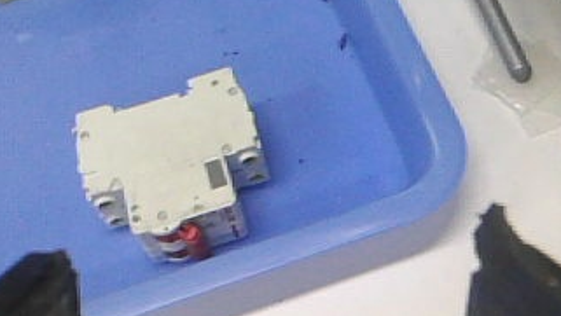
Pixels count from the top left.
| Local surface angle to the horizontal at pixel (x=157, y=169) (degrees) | 2° |
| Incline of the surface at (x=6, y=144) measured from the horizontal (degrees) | 1° |
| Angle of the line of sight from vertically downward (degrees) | 29° |
